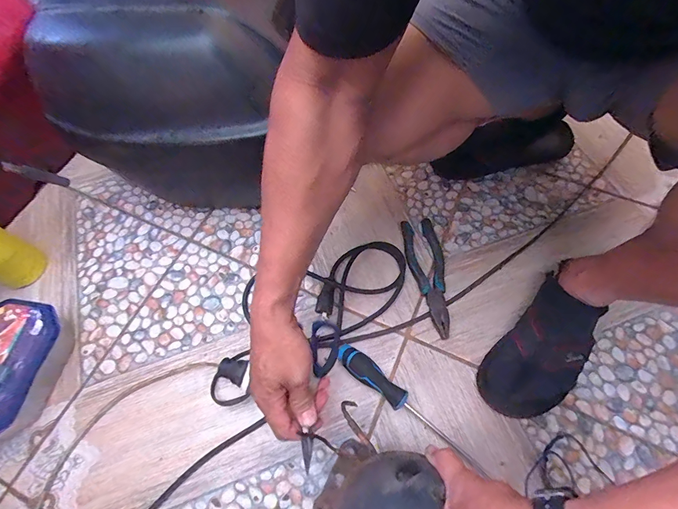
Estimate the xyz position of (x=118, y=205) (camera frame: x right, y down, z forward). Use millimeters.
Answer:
(-413, -91, 667)

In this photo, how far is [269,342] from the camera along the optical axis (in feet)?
1.154

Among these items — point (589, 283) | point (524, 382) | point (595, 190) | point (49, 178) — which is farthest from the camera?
point (595, 190)

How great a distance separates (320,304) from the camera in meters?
0.556

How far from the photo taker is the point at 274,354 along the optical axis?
0.352m

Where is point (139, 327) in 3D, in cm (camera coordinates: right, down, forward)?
(-31.3, 11.4, 55.8)

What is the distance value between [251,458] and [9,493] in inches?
12.37

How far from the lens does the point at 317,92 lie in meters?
0.304

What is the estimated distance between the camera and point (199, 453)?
47.9 centimetres

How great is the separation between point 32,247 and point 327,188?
0.547 meters

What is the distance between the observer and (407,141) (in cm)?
43.9

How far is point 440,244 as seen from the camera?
0.617 m

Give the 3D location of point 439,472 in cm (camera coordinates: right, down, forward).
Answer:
(9.2, 20.0, 32.7)

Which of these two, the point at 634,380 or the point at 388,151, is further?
the point at 634,380

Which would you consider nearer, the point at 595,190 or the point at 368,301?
the point at 368,301

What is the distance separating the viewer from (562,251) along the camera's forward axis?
23.57 inches

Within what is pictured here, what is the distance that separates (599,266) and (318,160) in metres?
0.369

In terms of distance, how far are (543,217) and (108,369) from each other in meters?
0.752

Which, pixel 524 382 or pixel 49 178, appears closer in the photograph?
pixel 524 382

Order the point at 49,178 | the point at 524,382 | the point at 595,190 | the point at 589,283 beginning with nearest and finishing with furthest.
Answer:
the point at 589,283, the point at 524,382, the point at 49,178, the point at 595,190

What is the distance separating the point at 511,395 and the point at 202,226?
0.558 meters

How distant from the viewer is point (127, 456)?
482 millimetres

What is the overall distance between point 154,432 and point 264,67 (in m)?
0.524
